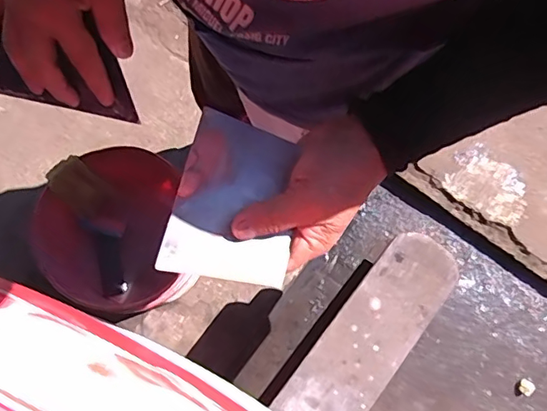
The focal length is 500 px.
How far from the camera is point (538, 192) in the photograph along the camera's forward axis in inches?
53.75

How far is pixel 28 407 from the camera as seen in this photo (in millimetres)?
264

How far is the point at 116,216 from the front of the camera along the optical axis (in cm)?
107.1

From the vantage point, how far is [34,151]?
50.53 inches

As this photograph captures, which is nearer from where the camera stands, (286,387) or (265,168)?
(265,168)

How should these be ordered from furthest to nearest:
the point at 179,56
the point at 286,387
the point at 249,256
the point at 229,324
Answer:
the point at 179,56, the point at 229,324, the point at 286,387, the point at 249,256

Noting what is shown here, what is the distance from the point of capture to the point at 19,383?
26.9 cm

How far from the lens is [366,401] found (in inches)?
32.08

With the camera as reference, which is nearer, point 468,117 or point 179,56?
point 468,117

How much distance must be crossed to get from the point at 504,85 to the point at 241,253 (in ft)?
0.721

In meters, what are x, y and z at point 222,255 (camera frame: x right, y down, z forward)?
(-0.037, 0.036, 0.349)

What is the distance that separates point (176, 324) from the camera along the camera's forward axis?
1.209 m

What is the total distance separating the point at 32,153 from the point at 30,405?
116.3 centimetres

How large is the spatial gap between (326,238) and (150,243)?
0.810 metres

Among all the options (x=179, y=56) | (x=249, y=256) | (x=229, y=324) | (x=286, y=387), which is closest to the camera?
(x=249, y=256)

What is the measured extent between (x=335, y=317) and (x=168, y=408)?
57.2cm

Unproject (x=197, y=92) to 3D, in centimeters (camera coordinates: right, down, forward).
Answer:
(-14.5, -20.7, 90.9)

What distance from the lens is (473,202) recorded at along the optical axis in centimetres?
135.0

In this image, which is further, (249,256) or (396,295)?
(396,295)

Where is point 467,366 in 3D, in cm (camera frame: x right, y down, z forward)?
(49.4, 41.7, 133.3)

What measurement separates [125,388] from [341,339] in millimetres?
587

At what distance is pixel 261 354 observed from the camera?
4.256 feet

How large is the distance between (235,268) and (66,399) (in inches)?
5.33
